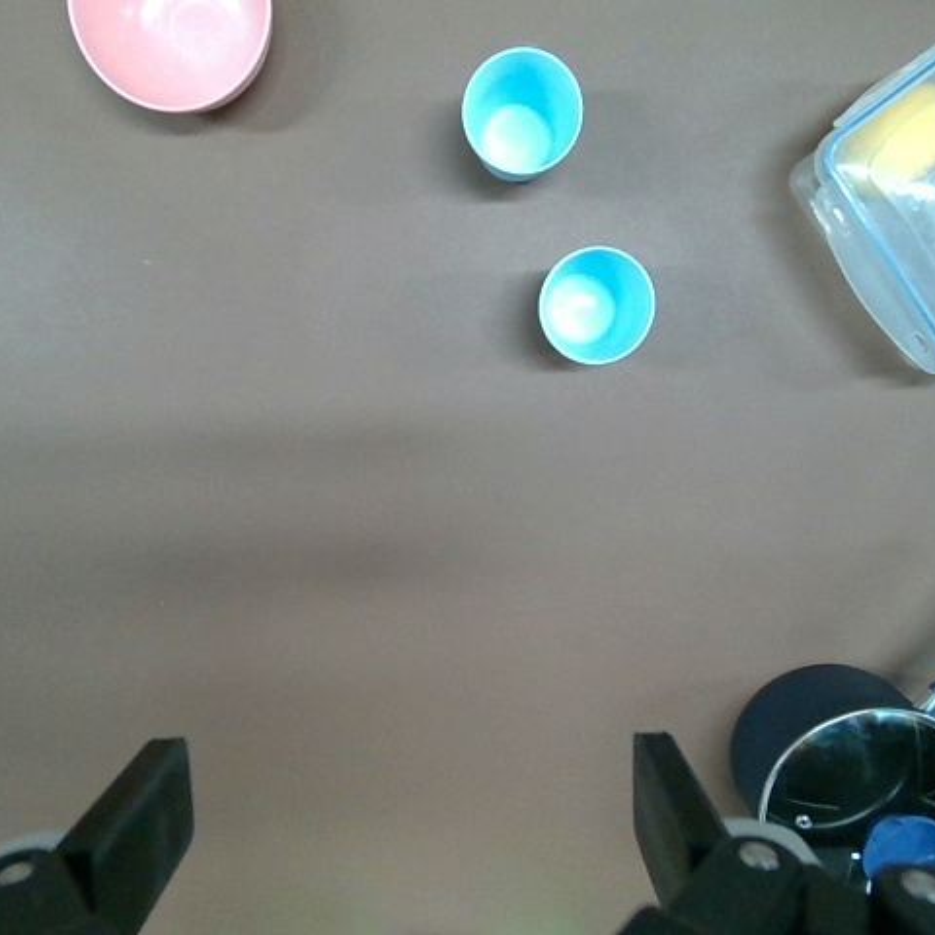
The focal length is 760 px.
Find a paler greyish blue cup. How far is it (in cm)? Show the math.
Location: (523, 108)
Edges: (472, 145), (573, 78)
Size in the image = sqrt((573 - 472)^2 + (145 - 78)^2) = 121 px
Real size ≈ 8.5 cm
Distance from the camera = focal length * real size / size in the image = 760 * 8.5 / 121 = 53.4 cm
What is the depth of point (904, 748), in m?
0.576
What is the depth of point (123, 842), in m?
0.120
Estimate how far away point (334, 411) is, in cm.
59.6
